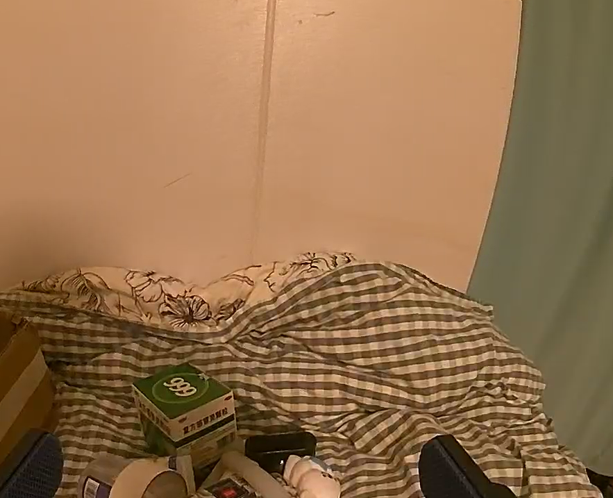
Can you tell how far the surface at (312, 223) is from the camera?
59.1 cm
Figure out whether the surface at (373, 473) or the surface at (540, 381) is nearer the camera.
the surface at (373, 473)
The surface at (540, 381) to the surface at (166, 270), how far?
55.9 cm
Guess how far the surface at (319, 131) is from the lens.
53.9 cm
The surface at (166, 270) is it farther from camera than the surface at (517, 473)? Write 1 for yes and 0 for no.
1
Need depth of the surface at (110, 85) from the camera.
46.7 cm
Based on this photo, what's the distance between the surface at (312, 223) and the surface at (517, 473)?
40.5 cm
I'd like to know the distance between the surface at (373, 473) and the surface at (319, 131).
41.0 cm
